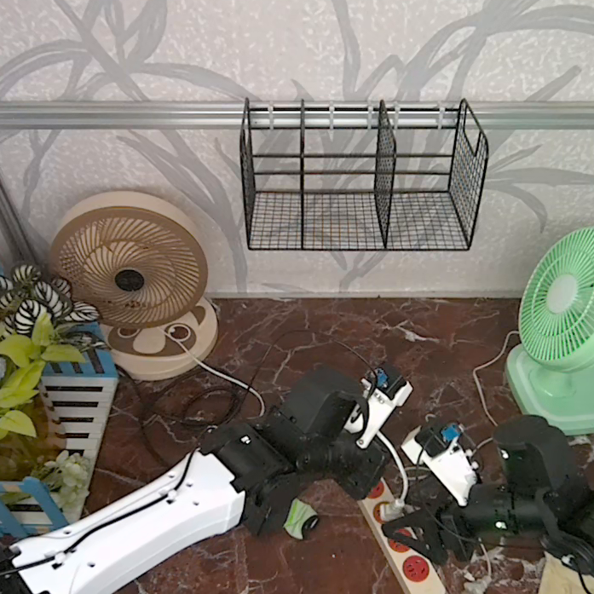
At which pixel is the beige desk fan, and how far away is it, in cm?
(135, 263), 93.8 cm
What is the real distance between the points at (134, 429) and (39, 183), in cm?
45.3
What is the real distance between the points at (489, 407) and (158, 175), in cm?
69.0
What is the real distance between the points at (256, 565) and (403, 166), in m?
0.677
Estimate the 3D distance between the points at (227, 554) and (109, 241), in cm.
48.5
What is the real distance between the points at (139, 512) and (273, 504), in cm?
13.2
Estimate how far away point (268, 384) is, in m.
1.102
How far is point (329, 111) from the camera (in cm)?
93.5
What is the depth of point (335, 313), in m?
1.210
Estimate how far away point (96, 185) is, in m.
1.078
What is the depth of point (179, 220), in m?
0.935
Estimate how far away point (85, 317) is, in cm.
87.1
